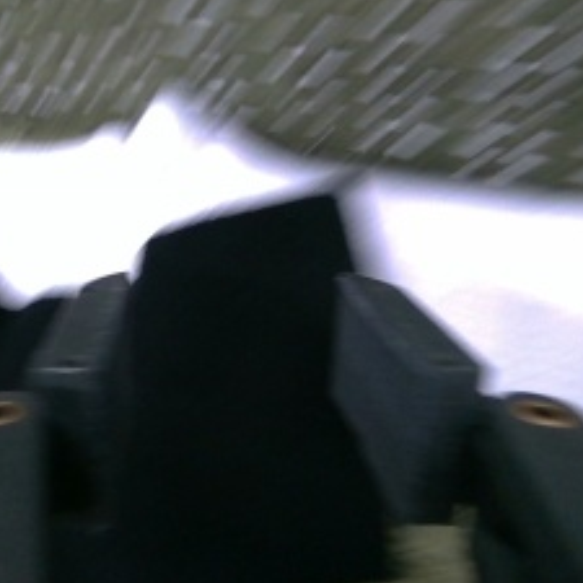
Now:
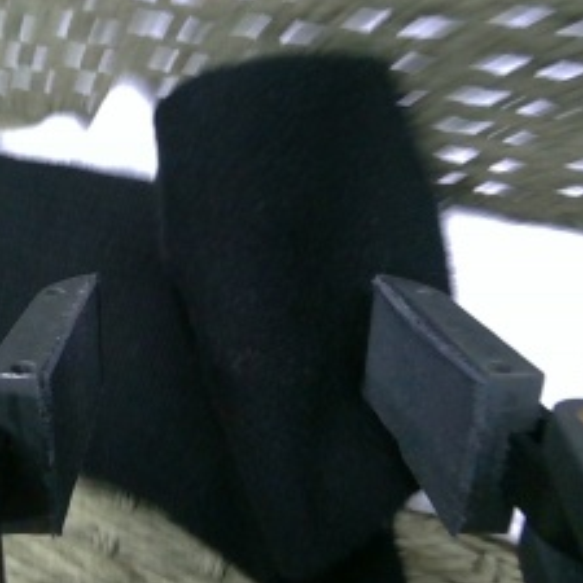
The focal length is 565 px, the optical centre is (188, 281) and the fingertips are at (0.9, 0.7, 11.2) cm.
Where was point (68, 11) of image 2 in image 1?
[115, 28]
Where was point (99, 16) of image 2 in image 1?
[139, 35]
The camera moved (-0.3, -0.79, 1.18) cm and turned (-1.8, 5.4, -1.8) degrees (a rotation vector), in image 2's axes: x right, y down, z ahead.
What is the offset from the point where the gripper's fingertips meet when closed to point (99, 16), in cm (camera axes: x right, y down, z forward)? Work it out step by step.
In image 1: (139, 35)
Lens distortion: small
With the camera's turn undone = (139, 35) rotated by (1.8, -5.4, 1.8) degrees = (92, 8)
Parallax in y = 8 - 16 = -8 px, too small to triangulate
Depth by eye ~ 14.1 cm
Right of the camera = (x - centre x) * depth / focal length = (99 - 188) * 14.1 / 565 = -2.2 cm
Down from the camera = (y - centre y) * depth / focal length = (16 - 281) * 14.1 / 565 = -6.6 cm
Offset = (right, down, depth) - fingertips = (-2.2, -6.6, 14.1) - (0.9, 0.7, 11.2) = (-3.1, -7.3, 2.9) cm
Between the fingers? no
